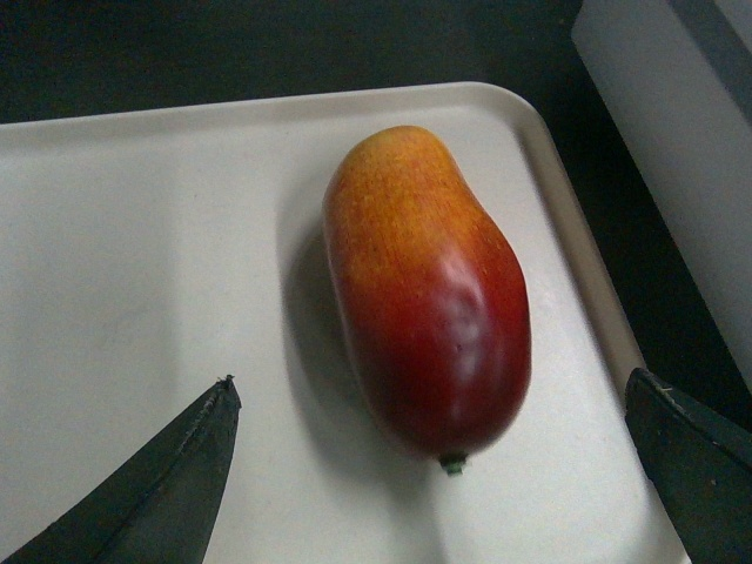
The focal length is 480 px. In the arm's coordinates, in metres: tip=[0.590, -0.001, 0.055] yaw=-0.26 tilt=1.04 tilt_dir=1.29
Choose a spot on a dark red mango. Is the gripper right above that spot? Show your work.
Dark red mango: at (425, 291)
Spot straight below the gripper: (418, 425)
Gap right in the image ≈ 0.003 m
Gap up in the image ≈ 0.032 m
Image right, in the arm's axes = (cos(yaw), sin(yaw)) = (cos(-0.26), sin(-0.26)) = (0.966, -0.257)
Image up, in the arm's axes = (-sin(yaw), cos(yaw)) = (0.257, 0.966)
Move = gap right × image right + gap up × image up = 0.003 × (0.966, -0.257) + 0.032 × (0.257, 0.966) = (0.011, 0.030) m
Goal = tip + move = (0.590, -0.001) + (0.011, 0.030) = (0.601, 0.029) m
Distance to move = √(0.011² + 0.030²) = 0.032 m
Lined up (within 0.02 m)? 0.032 ≥ 0.02, so no
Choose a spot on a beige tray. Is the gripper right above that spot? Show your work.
Beige tray: at (141, 259)
Spot straight below the gripper: (418, 425)
Gap right in the image ≈ -0.103 m
Gap up in the image ≈ 0.076 m
Image right, in the arm's axes = (cos(yaw), sin(yaw)) = (cos(-0.26), sin(-0.26)) = (0.966, -0.257)
Image up, in the arm's axes = (-sin(yaw), cos(yaw)) = (0.257, 0.966)
Move = gap right × image right + gap up × image up = -0.103 × (0.966, -0.257) + 0.076 × (0.257, 0.966) = (-0.080, 0.100) m
Goal = tip + move = (0.590, -0.001) + (-0.080, 0.100) = (0.510, 0.099) m
Distance to move = √((-0.080)² + 0.100²) = 0.128 m
Lined up (within 0.02 m)? 0.128 ≥ 0.02, so no
